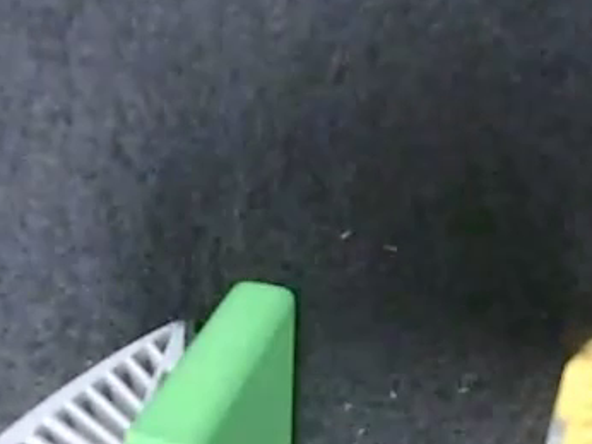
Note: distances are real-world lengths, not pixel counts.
**Question:** Please determine how far apart pixel column 312, row 102 and pixel column 483, row 90 are. No need to be exact.
**Answer:** Around 2 cm.

**Question:** What distance separates pixel column 295, row 364 from the camera? No need to be exact.
**Answer:** It's about 11 cm away.

**Question:** What is the depth value of pixel column 12, row 266? No need to be exact.
**Answer:** Roughly 10 cm.

**Question:** Depth reading at pixel column 178, row 306? No need to be exact.
**Answer:** Close to 11 cm.

